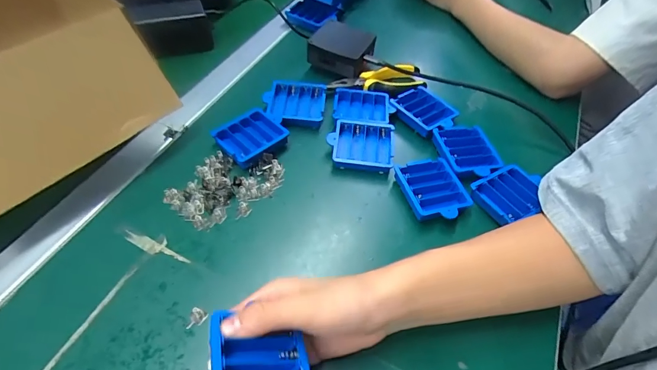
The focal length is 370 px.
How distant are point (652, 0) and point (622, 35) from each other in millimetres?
42

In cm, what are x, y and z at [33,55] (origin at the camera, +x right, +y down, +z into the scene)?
(-28.1, -12.3, 35.6)

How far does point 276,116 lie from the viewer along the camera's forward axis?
455 mm

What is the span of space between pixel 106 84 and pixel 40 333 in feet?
0.818

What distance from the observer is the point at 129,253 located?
0.358m

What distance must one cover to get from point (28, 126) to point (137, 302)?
0.240m

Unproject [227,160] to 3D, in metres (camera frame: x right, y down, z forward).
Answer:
(-0.116, -0.028, 0.423)

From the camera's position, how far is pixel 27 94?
382 millimetres

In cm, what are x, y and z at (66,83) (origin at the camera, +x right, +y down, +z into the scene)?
(-26.8, -10.4, 38.1)

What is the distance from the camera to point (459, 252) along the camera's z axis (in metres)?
0.298

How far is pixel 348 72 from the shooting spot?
508mm

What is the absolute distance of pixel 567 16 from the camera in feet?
2.230

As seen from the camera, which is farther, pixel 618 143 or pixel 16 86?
pixel 16 86

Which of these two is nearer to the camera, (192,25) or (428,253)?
(428,253)

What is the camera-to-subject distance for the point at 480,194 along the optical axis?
400 millimetres

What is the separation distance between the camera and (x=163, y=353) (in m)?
0.300

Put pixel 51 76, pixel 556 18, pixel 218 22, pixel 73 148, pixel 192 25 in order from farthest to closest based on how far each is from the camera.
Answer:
pixel 556 18 > pixel 218 22 > pixel 192 25 > pixel 73 148 > pixel 51 76

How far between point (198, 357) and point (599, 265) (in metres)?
0.336

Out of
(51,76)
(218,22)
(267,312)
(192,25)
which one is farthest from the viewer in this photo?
(218,22)

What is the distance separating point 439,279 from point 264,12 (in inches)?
19.56

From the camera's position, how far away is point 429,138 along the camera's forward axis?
45.6cm

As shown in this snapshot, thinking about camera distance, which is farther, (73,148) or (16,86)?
(73,148)

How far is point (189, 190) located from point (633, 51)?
55.7 centimetres
